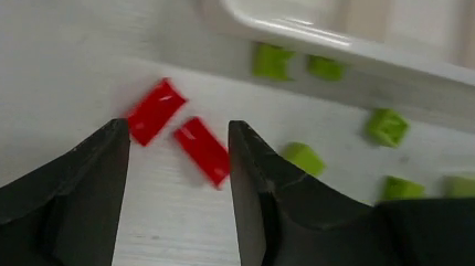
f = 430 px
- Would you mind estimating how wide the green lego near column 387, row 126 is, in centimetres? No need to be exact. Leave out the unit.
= 2
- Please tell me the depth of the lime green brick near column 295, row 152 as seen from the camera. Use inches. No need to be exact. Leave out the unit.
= 9
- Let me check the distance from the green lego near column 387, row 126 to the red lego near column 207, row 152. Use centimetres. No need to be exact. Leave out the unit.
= 10
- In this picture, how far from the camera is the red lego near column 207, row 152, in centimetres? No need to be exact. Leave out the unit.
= 21
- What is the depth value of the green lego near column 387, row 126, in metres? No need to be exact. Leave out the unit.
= 0.24
